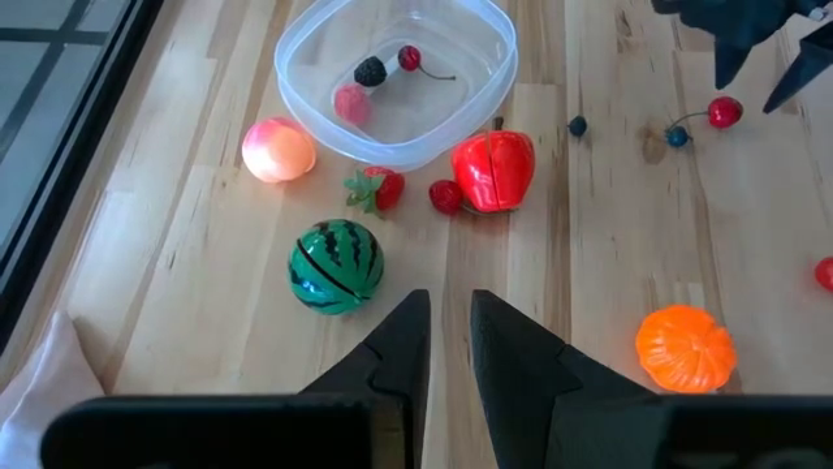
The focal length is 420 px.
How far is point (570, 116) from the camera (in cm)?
34.3
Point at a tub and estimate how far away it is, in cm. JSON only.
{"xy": [289, 91], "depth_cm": 36.8}
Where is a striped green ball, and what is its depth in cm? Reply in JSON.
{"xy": [335, 266], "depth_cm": 25.0}
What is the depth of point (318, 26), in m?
0.403
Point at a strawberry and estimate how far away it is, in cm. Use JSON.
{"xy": [378, 190], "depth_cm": 30.5}
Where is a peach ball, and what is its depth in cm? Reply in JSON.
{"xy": [277, 150], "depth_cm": 31.0}
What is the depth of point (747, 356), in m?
0.266
